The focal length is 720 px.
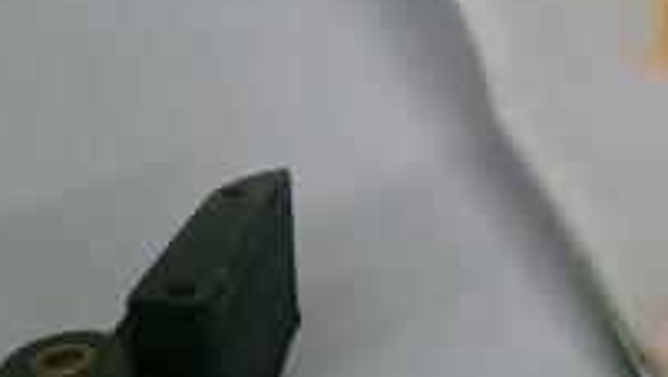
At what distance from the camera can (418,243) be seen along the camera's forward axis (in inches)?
6.03

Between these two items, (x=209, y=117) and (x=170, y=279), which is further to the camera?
(x=209, y=117)

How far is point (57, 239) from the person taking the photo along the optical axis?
0.457 feet

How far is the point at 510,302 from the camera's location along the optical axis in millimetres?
151

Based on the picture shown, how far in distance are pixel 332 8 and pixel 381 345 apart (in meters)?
0.080

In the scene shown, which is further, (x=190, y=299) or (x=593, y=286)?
(x=593, y=286)

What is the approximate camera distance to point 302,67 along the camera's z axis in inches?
6.47

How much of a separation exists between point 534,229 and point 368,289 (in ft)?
0.136

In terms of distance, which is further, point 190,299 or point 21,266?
point 21,266

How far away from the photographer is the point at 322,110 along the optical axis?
0.161m

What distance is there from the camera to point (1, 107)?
148mm

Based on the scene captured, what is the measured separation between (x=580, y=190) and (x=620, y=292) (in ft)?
0.083

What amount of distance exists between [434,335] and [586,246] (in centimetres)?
4.1

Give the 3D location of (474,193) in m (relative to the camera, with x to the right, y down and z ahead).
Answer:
(0.032, 0.001, 0.160)

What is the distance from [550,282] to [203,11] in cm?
9.8

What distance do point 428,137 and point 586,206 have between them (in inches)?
1.57

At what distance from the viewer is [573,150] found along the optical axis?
6.51 inches

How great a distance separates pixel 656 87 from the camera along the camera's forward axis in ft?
0.583

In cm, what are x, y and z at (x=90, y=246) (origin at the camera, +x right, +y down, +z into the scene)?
(-4.5, 1.1, 14.0)

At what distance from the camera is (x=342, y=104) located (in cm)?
16.3

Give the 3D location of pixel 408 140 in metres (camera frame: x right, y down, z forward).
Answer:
(0.017, -0.011, 0.162)
